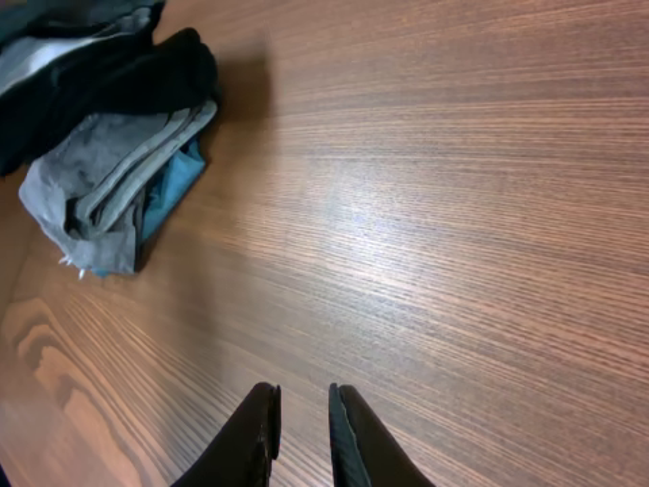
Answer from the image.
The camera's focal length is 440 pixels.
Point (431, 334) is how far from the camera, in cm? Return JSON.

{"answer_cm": 29.3}

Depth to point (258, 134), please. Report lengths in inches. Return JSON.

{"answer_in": 17.9}

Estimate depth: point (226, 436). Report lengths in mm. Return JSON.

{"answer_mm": 67}

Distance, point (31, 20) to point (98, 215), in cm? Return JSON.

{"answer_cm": 19.8}

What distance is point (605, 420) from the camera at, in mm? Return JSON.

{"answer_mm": 229}

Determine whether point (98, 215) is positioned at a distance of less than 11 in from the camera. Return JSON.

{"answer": false}

